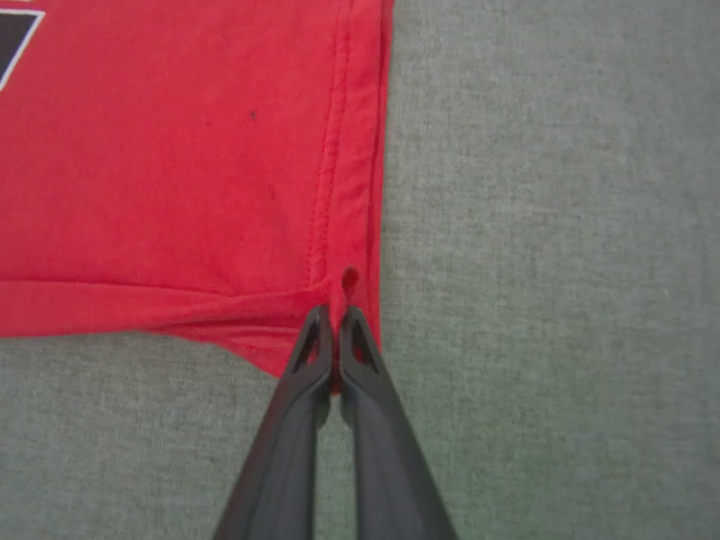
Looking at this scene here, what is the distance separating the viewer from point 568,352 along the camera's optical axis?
12.0 cm

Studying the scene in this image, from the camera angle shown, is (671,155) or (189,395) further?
(671,155)

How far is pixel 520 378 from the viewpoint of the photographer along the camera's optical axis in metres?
0.12

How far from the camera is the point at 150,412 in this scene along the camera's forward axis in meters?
0.11

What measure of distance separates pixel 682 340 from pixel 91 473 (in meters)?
0.19

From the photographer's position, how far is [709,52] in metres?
0.16

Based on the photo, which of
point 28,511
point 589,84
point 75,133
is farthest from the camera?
point 589,84

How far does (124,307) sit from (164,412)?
0.04m

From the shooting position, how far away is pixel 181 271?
0.12 metres

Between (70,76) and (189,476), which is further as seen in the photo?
(70,76)

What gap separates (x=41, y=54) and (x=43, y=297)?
0.328 ft

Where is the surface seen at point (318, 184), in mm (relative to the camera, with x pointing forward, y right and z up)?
(122, -14, 28)

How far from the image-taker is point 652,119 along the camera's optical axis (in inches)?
5.78

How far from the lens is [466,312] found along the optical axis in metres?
0.12

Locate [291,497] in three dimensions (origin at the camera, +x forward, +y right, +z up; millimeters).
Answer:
(55, -10, -34)

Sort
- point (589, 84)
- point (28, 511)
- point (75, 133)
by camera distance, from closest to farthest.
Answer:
point (28, 511)
point (75, 133)
point (589, 84)

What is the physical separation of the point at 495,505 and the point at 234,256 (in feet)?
0.36

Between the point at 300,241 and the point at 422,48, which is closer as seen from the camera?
the point at 300,241

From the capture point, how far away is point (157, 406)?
0.370 feet

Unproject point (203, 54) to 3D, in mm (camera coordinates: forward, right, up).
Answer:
(137, -60, 83)

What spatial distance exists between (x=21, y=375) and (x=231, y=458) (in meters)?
0.08

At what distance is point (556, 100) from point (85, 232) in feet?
0.59

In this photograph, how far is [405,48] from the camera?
0.489 feet
